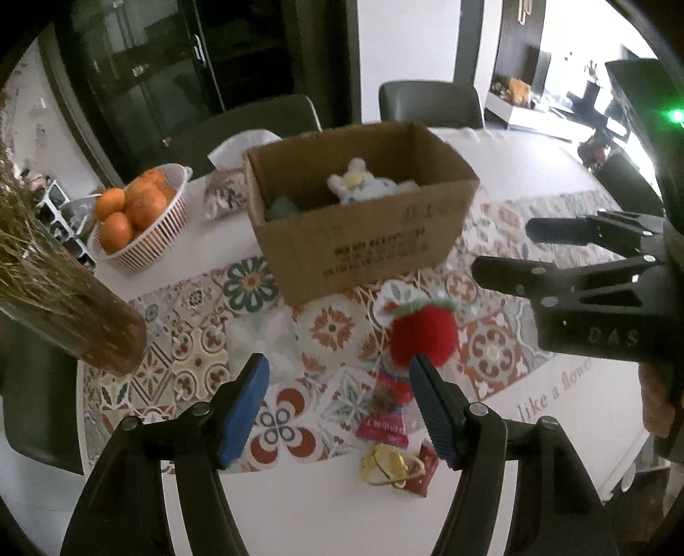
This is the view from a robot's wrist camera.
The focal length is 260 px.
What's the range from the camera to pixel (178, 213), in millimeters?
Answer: 394 millimeters.
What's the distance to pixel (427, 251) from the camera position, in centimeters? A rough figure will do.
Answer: 31 centimeters.
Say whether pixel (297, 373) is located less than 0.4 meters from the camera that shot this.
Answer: Yes.
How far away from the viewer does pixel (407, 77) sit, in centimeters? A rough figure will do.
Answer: 106 centimeters.
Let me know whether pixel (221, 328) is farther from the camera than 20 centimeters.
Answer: Yes.
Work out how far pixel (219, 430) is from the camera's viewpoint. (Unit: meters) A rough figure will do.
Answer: 0.07 meters.
